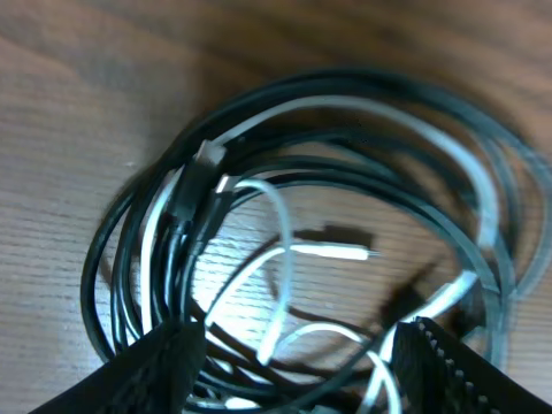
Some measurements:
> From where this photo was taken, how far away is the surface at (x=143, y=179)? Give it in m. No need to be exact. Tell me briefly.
In camera coordinates, the surface at (x=143, y=179) has a depth of 0.13 metres.
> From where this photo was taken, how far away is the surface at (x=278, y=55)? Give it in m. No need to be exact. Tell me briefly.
In camera coordinates, the surface at (x=278, y=55) has a depth of 0.13 metres.
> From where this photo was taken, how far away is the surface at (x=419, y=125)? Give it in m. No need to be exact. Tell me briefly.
In camera coordinates, the surface at (x=419, y=125) has a depth of 0.14 metres.
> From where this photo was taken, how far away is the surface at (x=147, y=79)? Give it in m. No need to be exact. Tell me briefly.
In camera coordinates, the surface at (x=147, y=79) has a depth of 0.13 metres.
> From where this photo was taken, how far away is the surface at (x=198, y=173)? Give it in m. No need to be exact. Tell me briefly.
In camera coordinates, the surface at (x=198, y=173) has a depth of 0.12 metres.
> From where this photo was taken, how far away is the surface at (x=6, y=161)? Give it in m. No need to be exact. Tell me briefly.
In camera coordinates, the surface at (x=6, y=161) has a depth of 0.13 metres.
